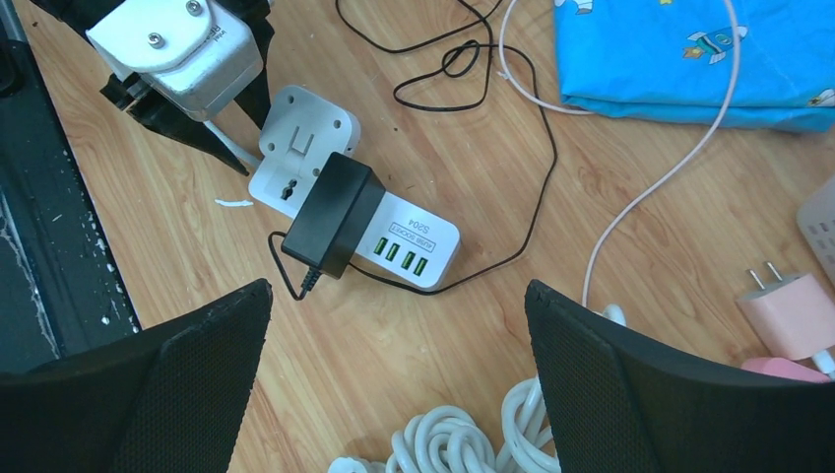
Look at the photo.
- Which way along the image's horizontal axis does the blue printed cloth at 645,54 need to go to meet the plug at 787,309? Reply with left or right.
- Right
- To reach the plug, which vertical direction in the picture must the blue printed cloth at 645,54 travel?
- Down
- Does forward motion of 74 millimetres put the gripper's fingertips on the far side of the point level with the plug? (yes/no)
- Yes
